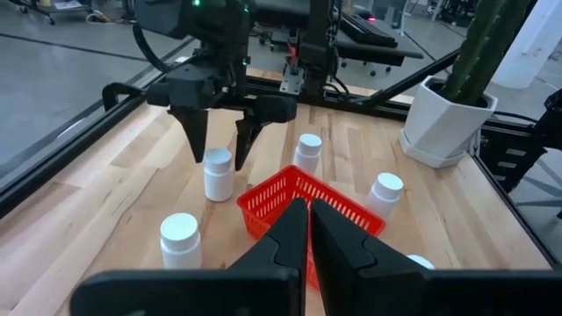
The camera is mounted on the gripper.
**The bottle at 180,235: lateral and vertical shift needed to align the TCP, in centimetres? Return JSON. Positive means left and down.**
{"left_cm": 11.1, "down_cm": 10.8}

**How far to the side of the end effector does the basket at 264,202 lie, in centimetres? Return JSON. Positive means left.**
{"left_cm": 3.6}

**How far past the fingertips, in the pointing direction, is the bottle at 180,235, in centimetres? Return JSON.**
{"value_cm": 13.8}

